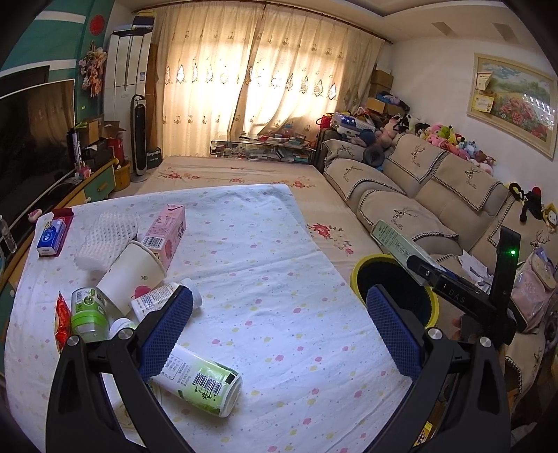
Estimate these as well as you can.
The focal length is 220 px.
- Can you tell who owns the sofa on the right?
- No, I can't tell.
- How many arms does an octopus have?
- An octopus has eight arms.
- Which is at a greater distance from the camera, the box at (394, 240) or the bin at (398, 286)?
- The bin.
- Where along the depth axis is the point at (202, 382), counting from the camera?
- ~5.5 in.
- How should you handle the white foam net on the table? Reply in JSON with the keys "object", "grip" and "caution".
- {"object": "white foam net", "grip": "light pinch", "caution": "it is soft and could tear if pulled hard"}
- Camera-to-spot at pixel (372, 94) range?
- ~90.6 in.
- Would the pink carton at (166, 230) be more than 18 in from the camera in this shot? Answer yes or no.
- No.
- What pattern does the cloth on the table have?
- It has a small floral print scattered over a pale background.
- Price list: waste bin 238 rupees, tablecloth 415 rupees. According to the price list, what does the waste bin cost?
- The waste bin costs 238 rupees.
